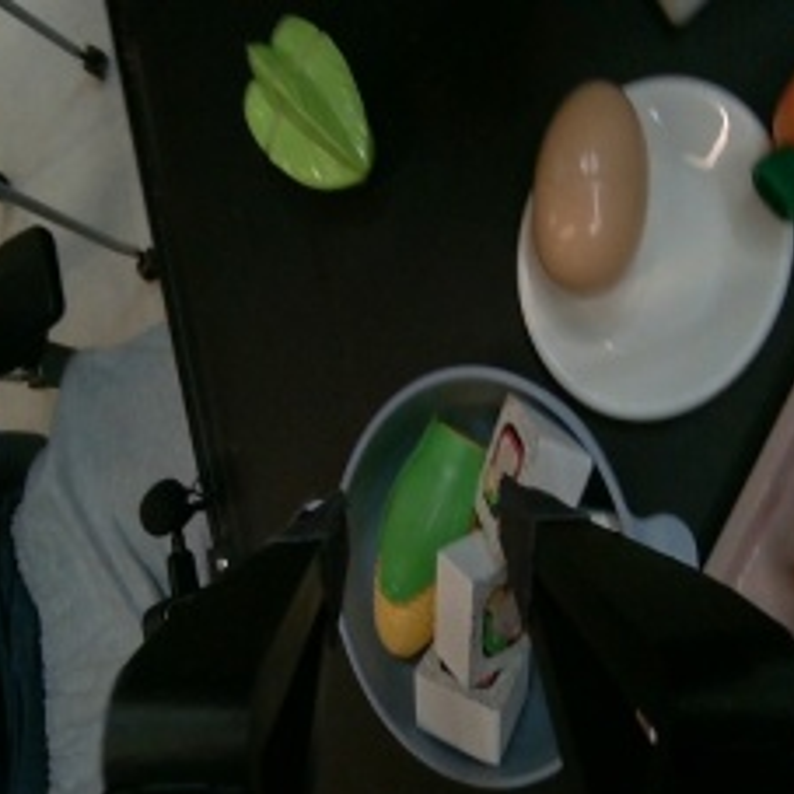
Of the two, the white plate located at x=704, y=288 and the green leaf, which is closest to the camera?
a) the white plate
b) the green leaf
a) the white plate
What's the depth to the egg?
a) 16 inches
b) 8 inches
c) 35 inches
b) 8 inches
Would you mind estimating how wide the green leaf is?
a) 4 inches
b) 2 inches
b) 2 inches
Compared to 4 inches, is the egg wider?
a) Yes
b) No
b) No
